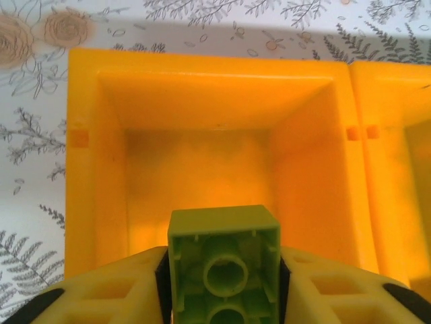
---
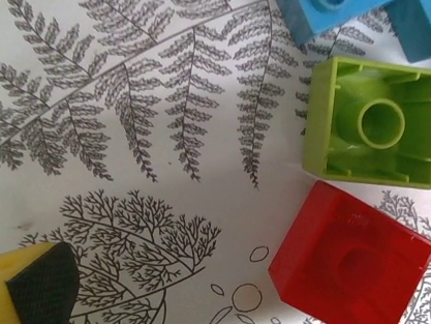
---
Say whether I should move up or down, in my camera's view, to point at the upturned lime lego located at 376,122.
Direction: up.
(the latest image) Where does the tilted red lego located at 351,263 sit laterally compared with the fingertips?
Best guess: 1.0 in right.
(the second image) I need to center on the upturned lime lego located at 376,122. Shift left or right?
Right.
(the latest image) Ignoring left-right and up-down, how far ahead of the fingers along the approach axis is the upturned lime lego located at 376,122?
1.3 in or so.
